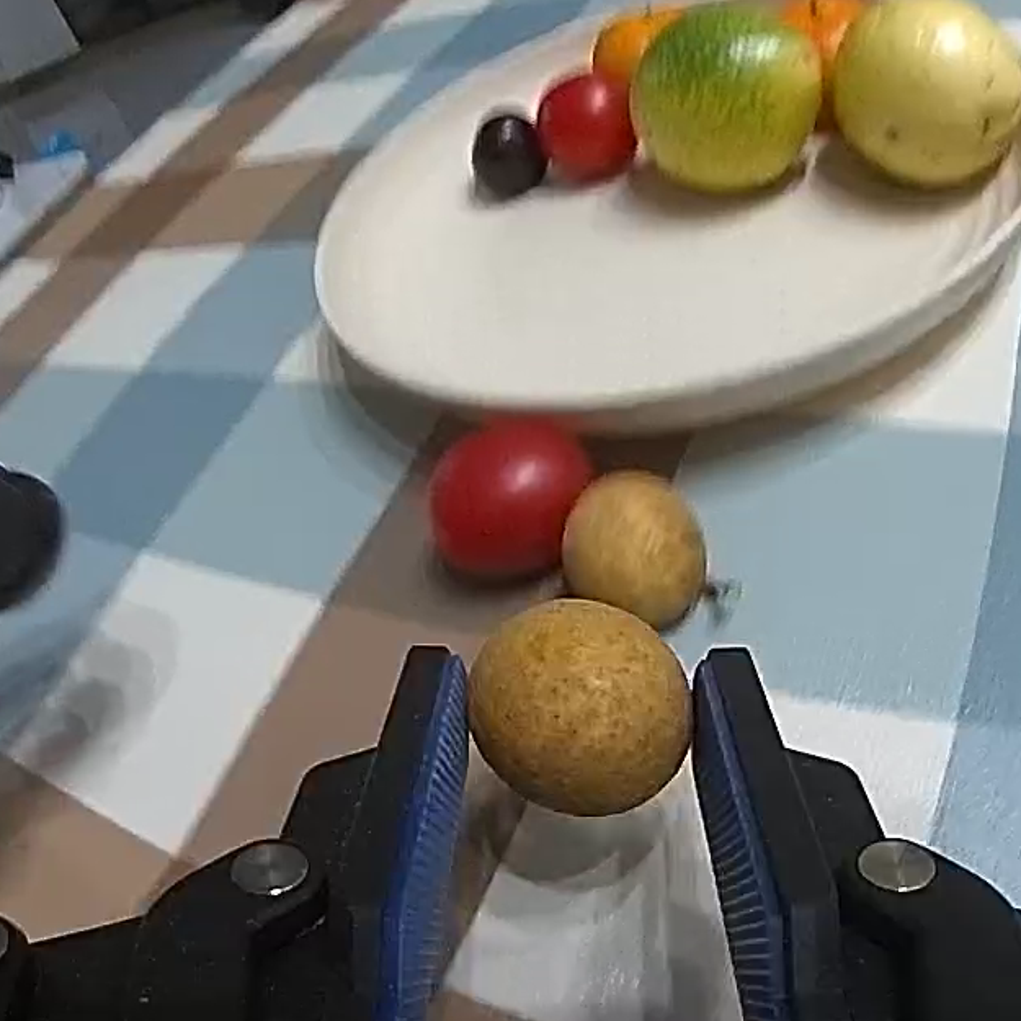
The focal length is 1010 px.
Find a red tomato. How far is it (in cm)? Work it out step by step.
Location: (505, 487)
Edge pixels: (510, 420), (510, 577)
Size in pixels = 577 - 420 = 157 px
Real size ≈ 2.7 cm
Depth = focal length · real size / size in pixels = 1010 · 2.7 / 157 = 17.4 cm
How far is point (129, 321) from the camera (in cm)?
31.8
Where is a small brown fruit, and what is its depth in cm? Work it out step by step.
Location: (577, 693)
Edge pixels: (579, 600), (579, 814)
Size in pixels = 814 - 600 = 214 px
Real size ≈ 2.5 cm
Depth = focal length · real size / size in pixels = 1010 · 2.5 / 214 = 11.8 cm
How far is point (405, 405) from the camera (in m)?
0.233
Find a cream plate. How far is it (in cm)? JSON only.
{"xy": [623, 303], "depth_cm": 22.7}
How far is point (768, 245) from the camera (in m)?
0.222
